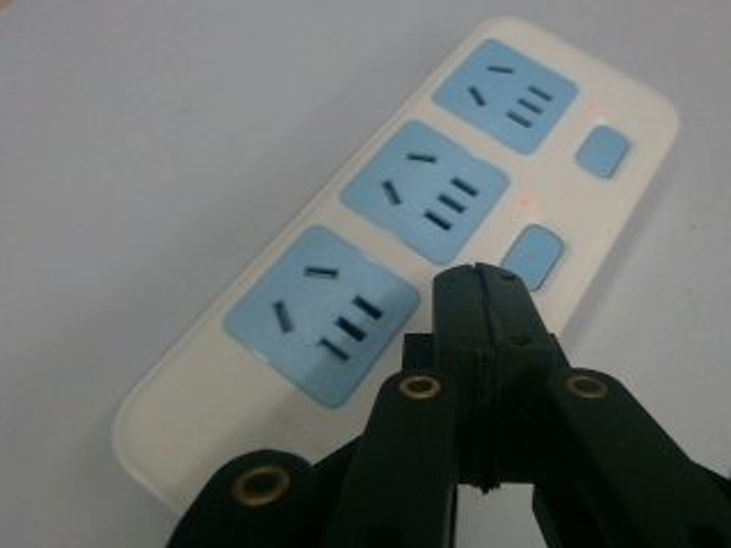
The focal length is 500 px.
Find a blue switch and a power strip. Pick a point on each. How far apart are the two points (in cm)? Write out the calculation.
Blue switch: pixel (533, 254), depth ~ 12.6 cm
Power strip: pixel (400, 263), depth ~ 12.2 cm
Gap in the image plane ~ 3.3 cm
Depth gap = 12.6 - 12.2 = 0.4 cm
Total distance = sqrt(gap in the image plane**2 + depth gap**2) = sqrt(3.3**2 + 0.4**2) = 3.3 cm
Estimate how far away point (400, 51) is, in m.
0.190
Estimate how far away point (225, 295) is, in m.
0.116
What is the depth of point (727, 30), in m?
0.209
